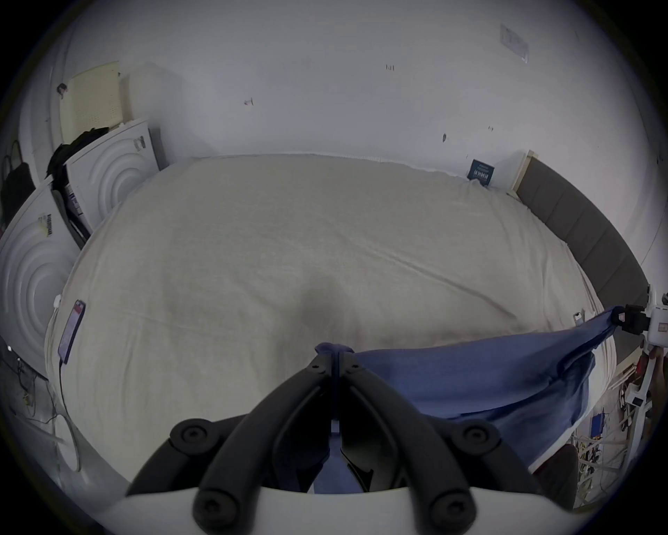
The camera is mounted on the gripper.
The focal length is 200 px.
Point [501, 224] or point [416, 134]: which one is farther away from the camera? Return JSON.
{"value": "point [416, 134]"}
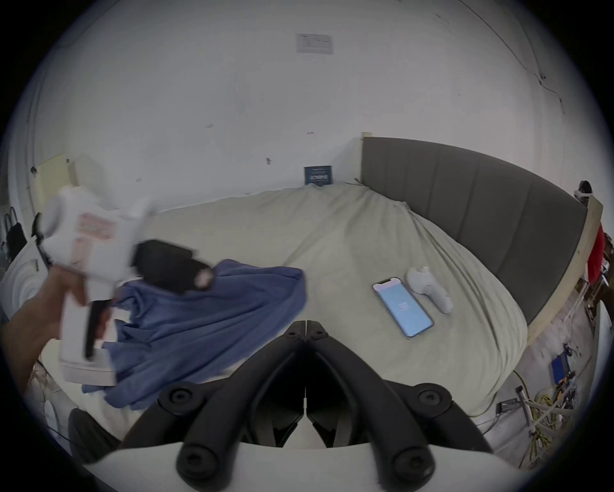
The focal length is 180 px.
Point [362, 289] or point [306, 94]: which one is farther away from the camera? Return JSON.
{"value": "point [306, 94]"}
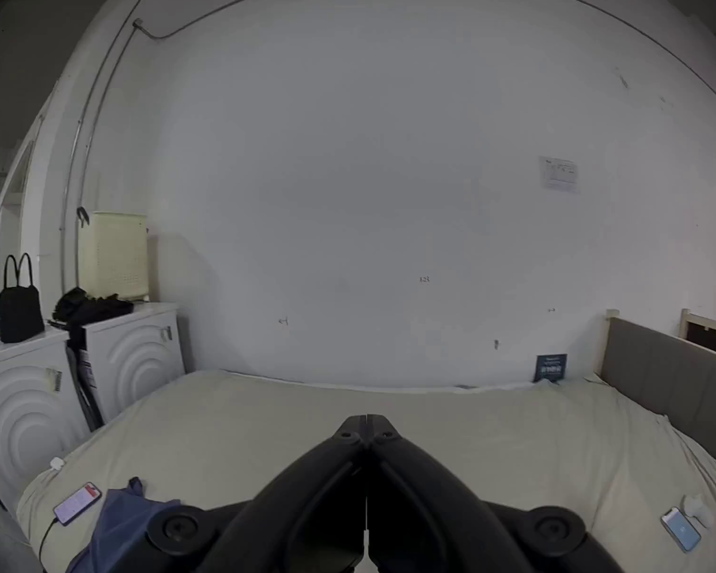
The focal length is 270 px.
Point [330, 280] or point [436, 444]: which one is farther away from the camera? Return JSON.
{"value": "point [330, 280]"}
